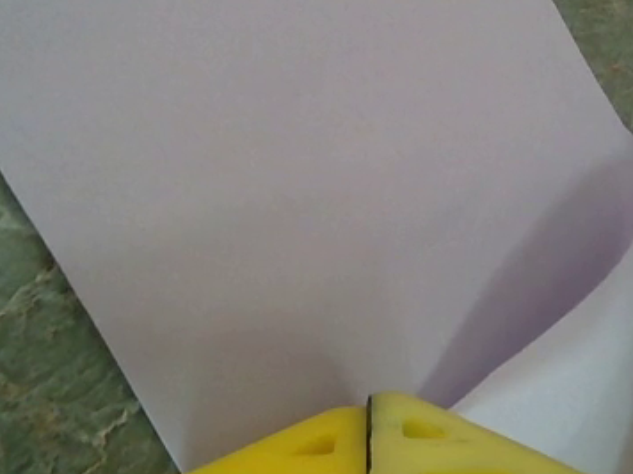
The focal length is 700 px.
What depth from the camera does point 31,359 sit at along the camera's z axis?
0.09 meters

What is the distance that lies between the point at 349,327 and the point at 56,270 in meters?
0.04

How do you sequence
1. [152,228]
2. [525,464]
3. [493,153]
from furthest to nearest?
1. [493,153]
2. [152,228]
3. [525,464]

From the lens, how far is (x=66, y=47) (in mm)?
92

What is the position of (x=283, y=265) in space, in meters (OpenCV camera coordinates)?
(-0.004, 0.004, 0.099)

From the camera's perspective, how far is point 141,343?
9.0 cm

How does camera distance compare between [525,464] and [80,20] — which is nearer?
[525,464]

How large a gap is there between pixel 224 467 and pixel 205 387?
0.058 feet

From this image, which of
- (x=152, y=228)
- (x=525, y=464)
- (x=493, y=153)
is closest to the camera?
(x=525, y=464)

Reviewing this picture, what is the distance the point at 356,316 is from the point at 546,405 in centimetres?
3.6

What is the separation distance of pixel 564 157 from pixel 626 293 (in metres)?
0.03

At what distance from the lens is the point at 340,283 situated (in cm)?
10.1

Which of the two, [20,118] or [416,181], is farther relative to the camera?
[416,181]

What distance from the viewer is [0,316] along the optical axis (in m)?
0.09

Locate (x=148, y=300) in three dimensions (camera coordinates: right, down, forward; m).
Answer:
(-0.021, 0.008, 0.091)

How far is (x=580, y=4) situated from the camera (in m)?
0.13

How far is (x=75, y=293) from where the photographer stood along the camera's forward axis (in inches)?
3.47

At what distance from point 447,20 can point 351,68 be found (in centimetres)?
2.2

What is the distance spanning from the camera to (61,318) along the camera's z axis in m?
0.09

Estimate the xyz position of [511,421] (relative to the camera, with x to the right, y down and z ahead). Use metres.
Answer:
(0.030, 0.029, 0.109)

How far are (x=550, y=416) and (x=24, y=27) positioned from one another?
0.314ft

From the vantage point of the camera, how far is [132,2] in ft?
0.32

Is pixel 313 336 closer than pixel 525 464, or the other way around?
pixel 525 464
